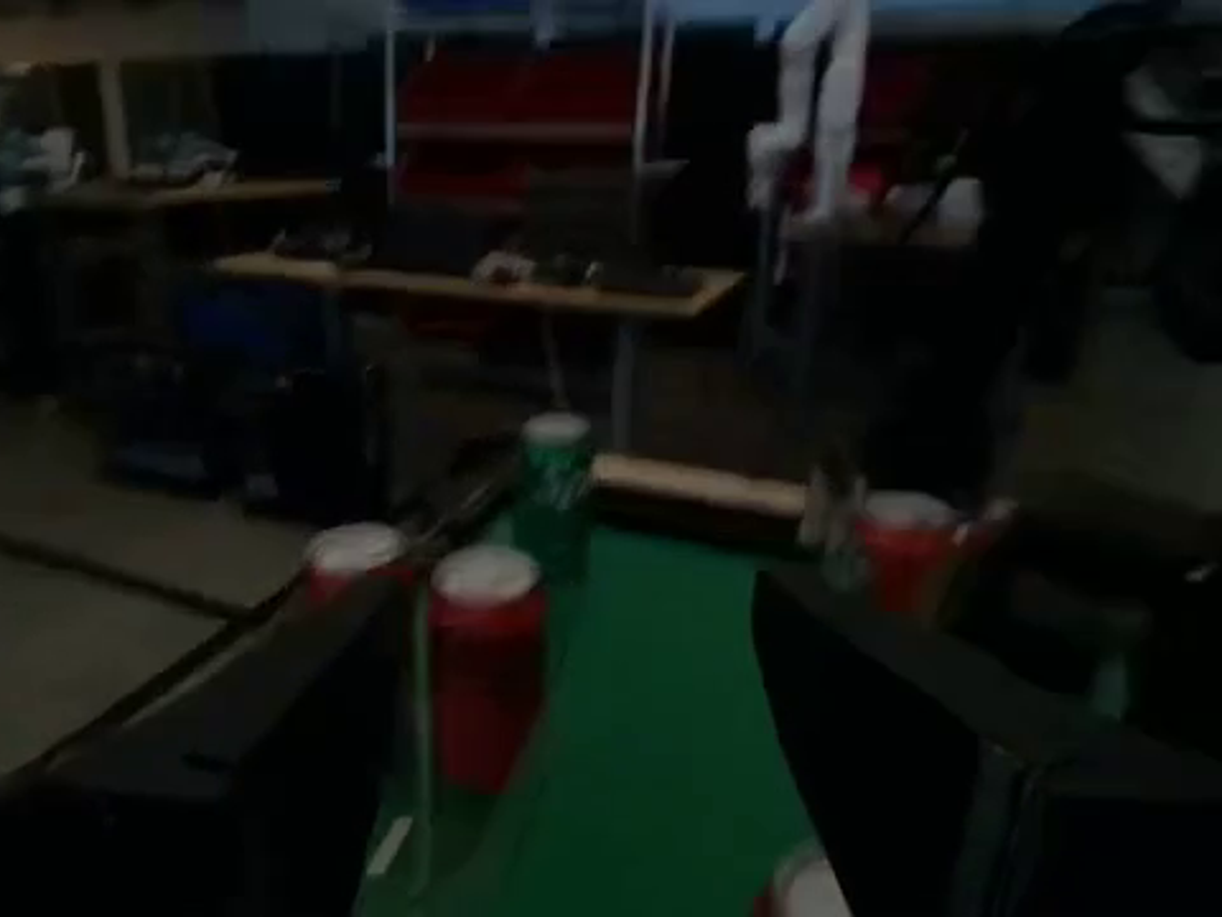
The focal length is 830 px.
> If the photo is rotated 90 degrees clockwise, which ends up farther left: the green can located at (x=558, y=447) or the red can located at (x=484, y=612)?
the red can
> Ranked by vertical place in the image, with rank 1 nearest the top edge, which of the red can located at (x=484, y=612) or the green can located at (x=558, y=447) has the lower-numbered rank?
the green can
